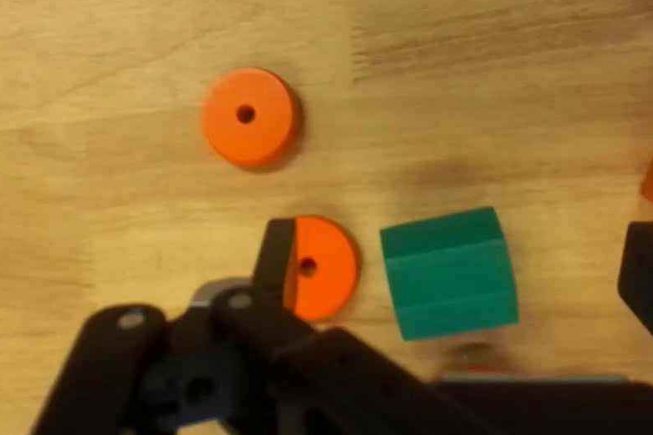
In this photo, which edge of the orange disc faces toward the green block @ (450, 275): right or left? Right
If the green block @ (450, 275) and the orange disc exchange spots in this image, where does the orange disc sit relative to the green block @ (450, 275), left or right? Right
